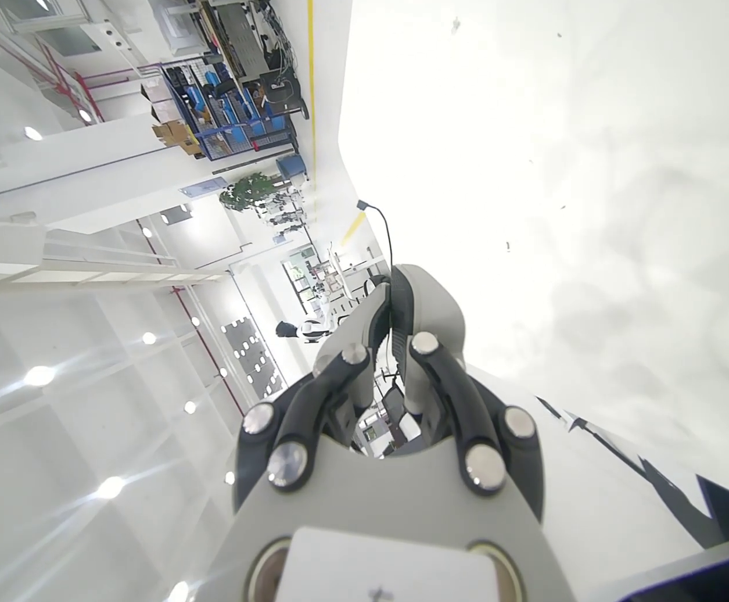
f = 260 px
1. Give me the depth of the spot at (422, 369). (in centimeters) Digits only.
8.4
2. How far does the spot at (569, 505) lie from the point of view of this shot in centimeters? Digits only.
172.0
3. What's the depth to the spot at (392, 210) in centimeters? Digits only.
51.2
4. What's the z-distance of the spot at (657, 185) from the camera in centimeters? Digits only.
12.9
